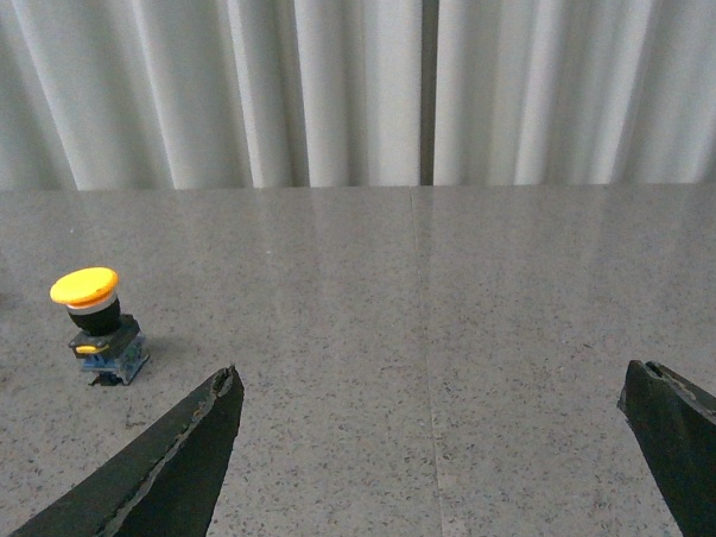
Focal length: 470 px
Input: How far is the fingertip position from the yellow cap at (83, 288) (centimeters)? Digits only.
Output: 27.2
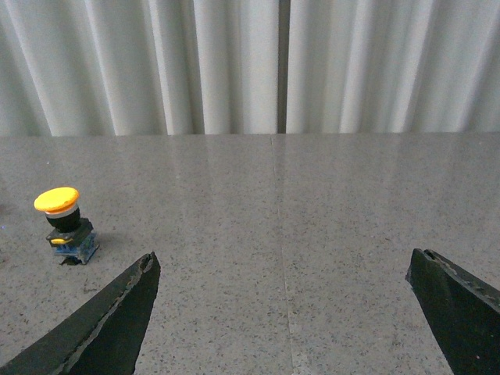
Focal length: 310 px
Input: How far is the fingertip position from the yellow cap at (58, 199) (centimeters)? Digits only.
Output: 27.3
